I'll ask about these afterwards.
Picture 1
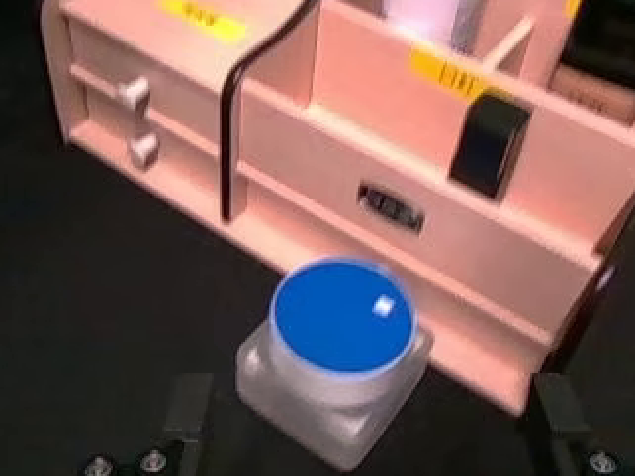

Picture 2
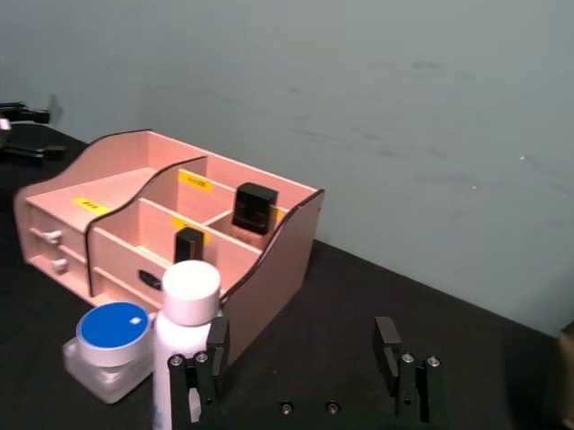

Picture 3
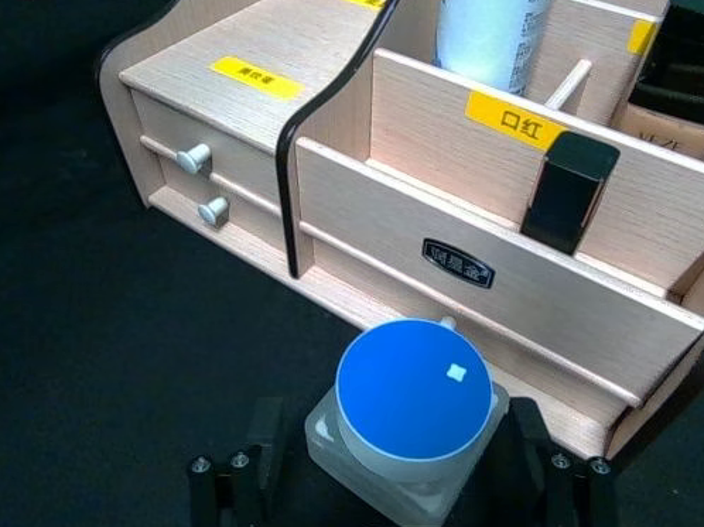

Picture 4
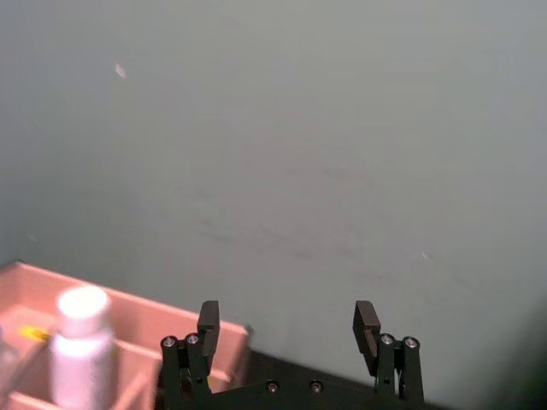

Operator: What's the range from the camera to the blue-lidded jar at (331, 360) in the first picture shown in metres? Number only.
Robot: 0.277
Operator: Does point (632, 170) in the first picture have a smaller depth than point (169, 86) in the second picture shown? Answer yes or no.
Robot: yes
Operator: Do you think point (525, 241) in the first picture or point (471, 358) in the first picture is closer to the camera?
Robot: point (525, 241) in the first picture
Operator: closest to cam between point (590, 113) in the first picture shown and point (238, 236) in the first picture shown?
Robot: point (590, 113) in the first picture shown
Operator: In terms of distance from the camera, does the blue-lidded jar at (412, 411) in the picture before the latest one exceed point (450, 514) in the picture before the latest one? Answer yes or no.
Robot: no
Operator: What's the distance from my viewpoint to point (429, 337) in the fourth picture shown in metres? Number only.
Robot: 0.466
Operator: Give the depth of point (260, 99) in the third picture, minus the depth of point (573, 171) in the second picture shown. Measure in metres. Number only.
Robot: -0.156
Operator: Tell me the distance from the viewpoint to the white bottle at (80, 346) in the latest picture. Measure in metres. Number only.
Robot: 0.251
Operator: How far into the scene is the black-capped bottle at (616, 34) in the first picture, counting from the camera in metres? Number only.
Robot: 0.297
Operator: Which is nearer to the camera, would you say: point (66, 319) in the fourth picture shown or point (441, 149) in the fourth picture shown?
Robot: point (66, 319) in the fourth picture shown
